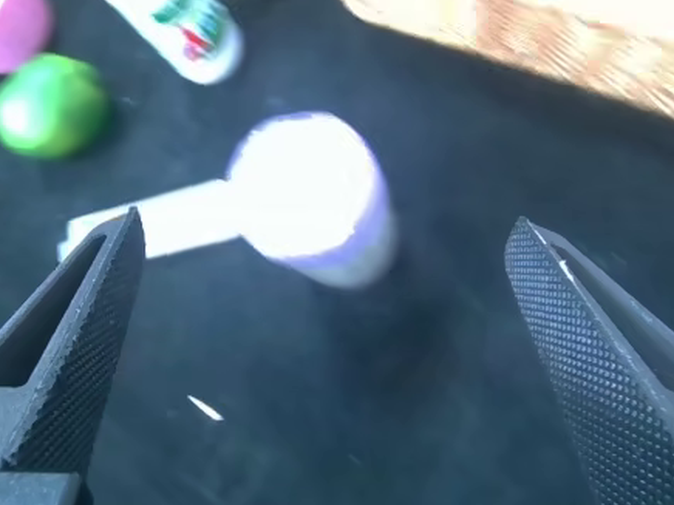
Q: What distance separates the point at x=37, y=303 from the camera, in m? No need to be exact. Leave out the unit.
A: 0.09
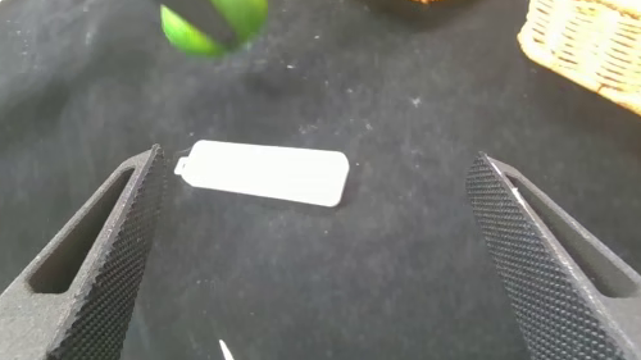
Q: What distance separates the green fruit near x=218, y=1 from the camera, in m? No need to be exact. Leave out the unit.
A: 0.27
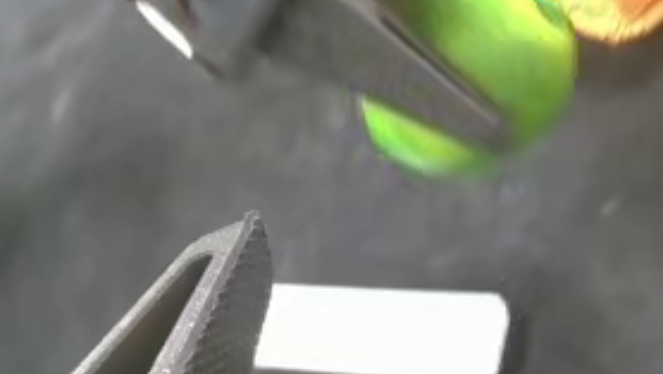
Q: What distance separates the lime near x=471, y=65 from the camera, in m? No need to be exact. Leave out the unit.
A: 0.24
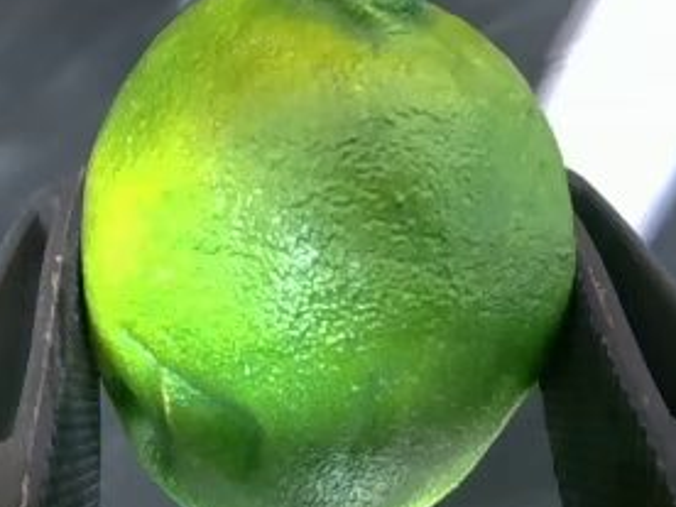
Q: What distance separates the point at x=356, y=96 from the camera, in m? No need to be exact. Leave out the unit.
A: 0.07
